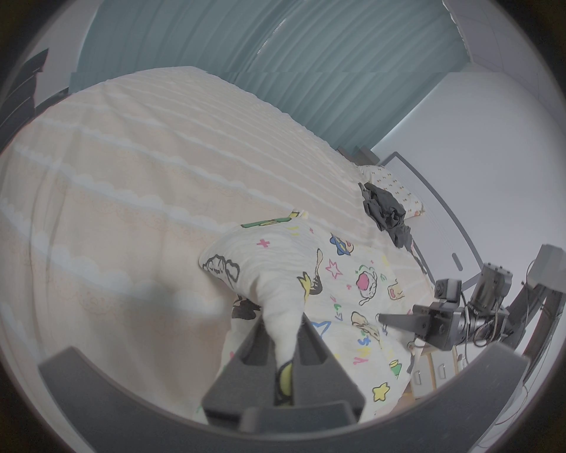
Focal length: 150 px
- the surface at [215, 341] camera depth: 0.090m.
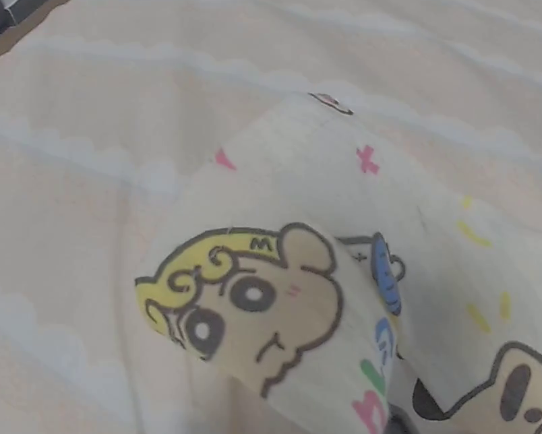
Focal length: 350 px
- the surface at [392, 132] camera depth: 0.150m.
